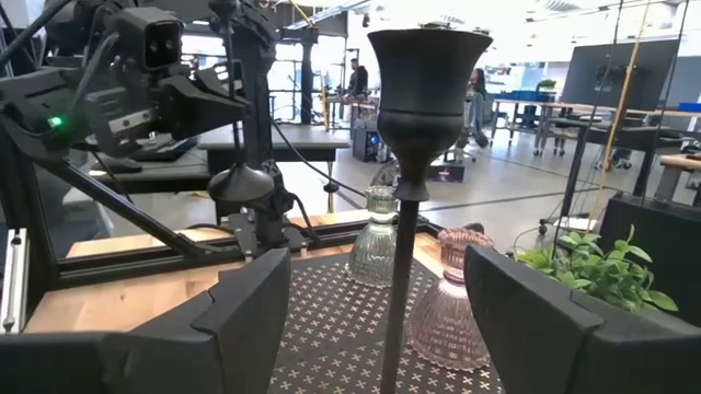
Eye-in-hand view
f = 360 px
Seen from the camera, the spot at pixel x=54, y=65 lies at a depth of 34.9 cm.
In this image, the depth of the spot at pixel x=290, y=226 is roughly 76.9 cm.
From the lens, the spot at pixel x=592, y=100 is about 255.2 cm away.
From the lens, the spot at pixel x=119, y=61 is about 33.9 cm away.
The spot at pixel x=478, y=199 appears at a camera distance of 389.3 cm.
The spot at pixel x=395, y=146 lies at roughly 9.9 cm from the camera.
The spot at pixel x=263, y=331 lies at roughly 7.7 cm from the camera.
